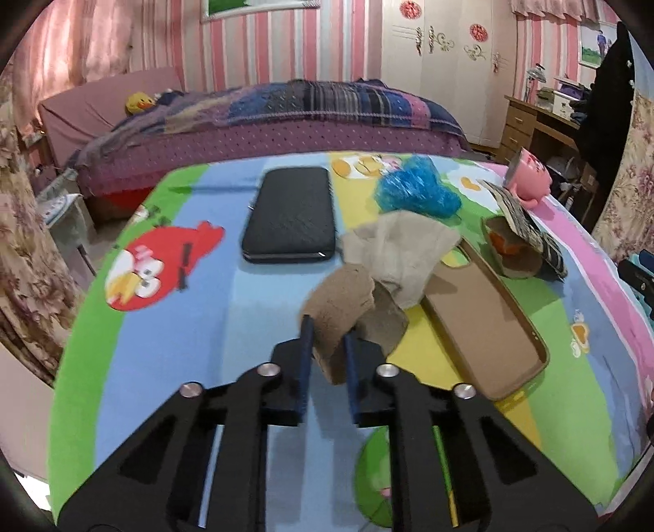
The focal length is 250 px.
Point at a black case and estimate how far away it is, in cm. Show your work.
Position in the image: (291, 226)
Endpoints: (250, 216), (333, 213)
Size in pixels = sqrt((333 - 250)^2 + (216 - 213)^2) = 83 px
True size: about 7.7 cm
Depth = focal length * true size / size in pixels = 250 * 7.7 / 83 = 23.2 cm
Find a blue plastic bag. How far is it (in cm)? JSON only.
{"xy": [414, 187], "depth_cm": 22.4}
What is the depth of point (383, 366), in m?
0.08
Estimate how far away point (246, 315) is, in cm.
16.5
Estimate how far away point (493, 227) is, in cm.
19.7
